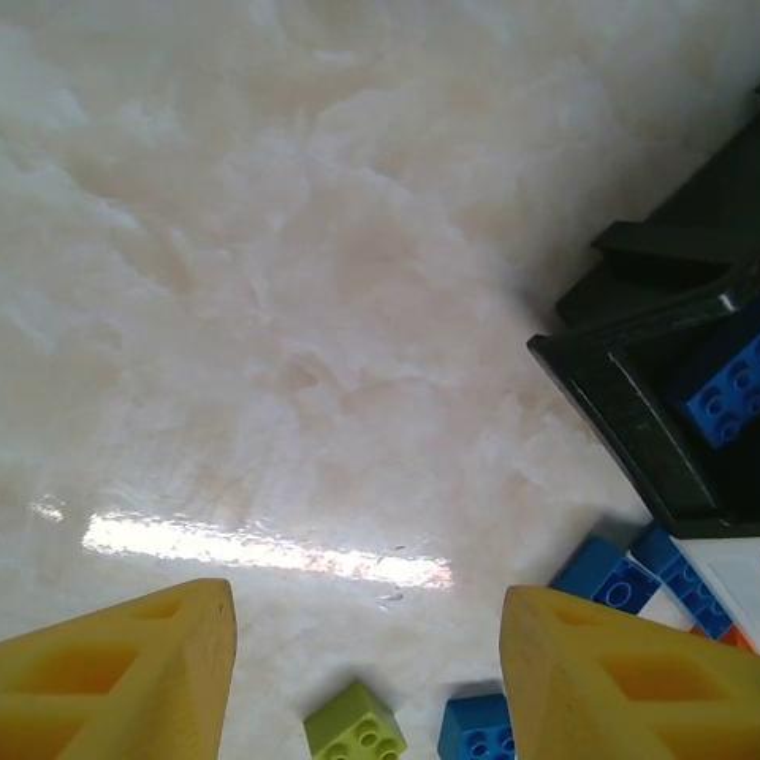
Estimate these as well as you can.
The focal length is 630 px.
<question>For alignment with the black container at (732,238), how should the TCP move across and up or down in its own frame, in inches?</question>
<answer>The in-plane displacement from the gripper axis to the black container at (732,238) amounts to 4.3 inches right and 1.2 inches up.</answer>
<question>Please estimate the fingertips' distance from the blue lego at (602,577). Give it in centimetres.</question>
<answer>Around 21.3 centimetres to the blue lego at (602,577).</answer>
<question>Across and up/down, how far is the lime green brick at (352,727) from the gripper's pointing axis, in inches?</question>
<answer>The sideways and vertical offset from the gripper's axis to the lime green brick at (352,727) is 0.3 inches left and 6.8 inches down.</answer>
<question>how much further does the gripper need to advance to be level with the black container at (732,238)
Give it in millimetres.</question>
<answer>121 millimetres or so.</answer>
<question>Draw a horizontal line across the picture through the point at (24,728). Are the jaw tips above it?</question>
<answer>Yes.</answer>
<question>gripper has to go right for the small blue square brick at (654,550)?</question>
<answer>yes</answer>
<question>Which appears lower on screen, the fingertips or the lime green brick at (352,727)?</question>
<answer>In the picture, the lime green brick at (352,727) appears lower than the fingertips.</answer>
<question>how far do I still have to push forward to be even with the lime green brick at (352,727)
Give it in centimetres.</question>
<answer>10.2 centimetres forward.</answer>
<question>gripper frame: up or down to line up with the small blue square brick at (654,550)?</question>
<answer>In the gripper's own frame, pointing straight at the small blue square brick at (654,550) requires the gripper to move down.</answer>
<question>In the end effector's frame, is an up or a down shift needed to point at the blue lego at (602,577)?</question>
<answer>To aim directly at the blue lego at (602,577), the end effector must shift, in its own frame, down.</answer>
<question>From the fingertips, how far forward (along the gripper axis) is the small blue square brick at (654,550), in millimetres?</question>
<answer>Approximately 158 millimetres.</answer>
